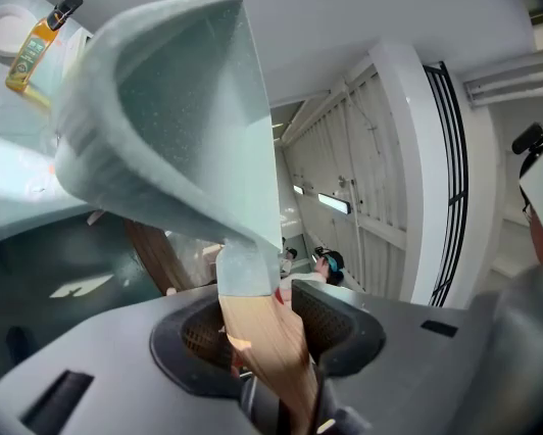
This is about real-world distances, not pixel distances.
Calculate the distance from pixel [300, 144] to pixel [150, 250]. 4.28 metres
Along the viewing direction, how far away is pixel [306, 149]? 3.82 metres
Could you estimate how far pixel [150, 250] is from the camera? 1.25 metres
